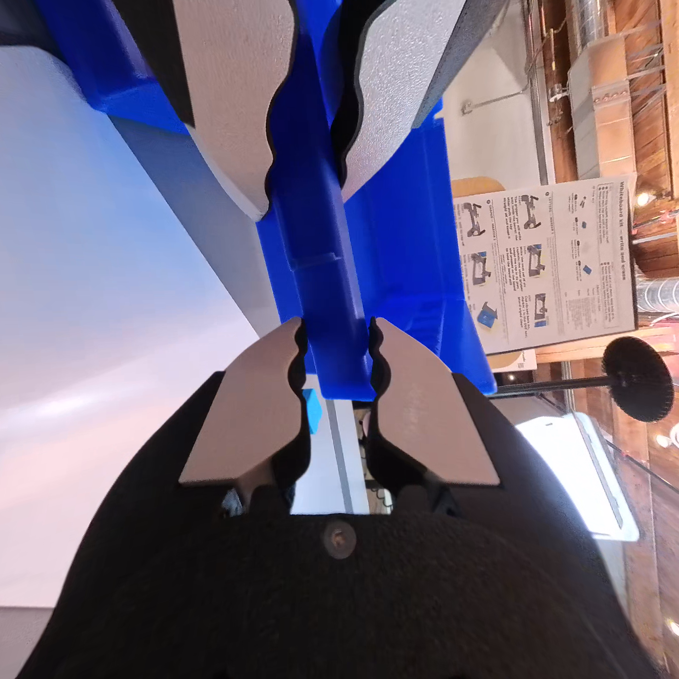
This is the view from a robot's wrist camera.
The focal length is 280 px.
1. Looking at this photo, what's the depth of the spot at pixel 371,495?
415.2 cm
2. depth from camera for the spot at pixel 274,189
11.3 cm
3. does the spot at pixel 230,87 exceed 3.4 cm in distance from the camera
Yes
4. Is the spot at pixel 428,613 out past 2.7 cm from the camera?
Yes
